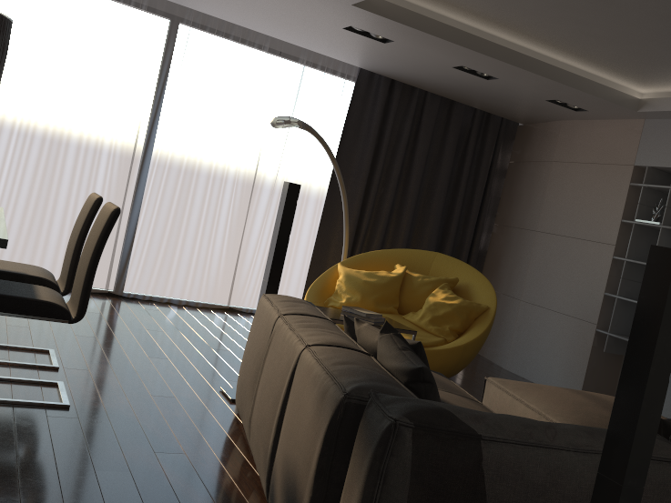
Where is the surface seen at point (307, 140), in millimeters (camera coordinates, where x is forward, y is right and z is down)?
(7877, -258, -1069)

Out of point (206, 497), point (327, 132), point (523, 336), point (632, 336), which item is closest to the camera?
point (632, 336)

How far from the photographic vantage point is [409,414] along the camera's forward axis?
2.12m

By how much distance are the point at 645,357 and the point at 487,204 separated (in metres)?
6.79

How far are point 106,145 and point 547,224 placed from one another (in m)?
3.98

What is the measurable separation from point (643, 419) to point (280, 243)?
3.07m

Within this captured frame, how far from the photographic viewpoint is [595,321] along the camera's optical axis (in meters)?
6.61

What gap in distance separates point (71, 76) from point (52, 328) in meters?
2.35

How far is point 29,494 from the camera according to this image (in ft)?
9.58

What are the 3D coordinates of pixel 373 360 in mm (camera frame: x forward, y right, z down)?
(3002, 143, 408)

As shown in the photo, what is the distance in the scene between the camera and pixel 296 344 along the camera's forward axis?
125 inches

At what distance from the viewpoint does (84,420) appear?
3.82m

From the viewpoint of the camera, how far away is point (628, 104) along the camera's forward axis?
20.5 feet

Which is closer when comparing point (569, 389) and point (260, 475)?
point (260, 475)

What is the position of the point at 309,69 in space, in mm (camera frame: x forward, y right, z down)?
(7822, -237, -1738)

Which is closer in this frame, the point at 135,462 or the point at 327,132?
the point at 135,462

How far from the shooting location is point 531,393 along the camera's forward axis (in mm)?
4397

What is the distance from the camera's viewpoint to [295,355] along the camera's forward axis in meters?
3.12

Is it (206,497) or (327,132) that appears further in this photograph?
(327,132)

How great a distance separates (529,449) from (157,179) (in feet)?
18.8

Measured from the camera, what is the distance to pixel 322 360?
2.82m

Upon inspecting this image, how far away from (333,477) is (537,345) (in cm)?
526

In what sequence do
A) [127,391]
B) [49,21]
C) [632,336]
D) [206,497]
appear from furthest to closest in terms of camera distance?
[49,21], [127,391], [206,497], [632,336]
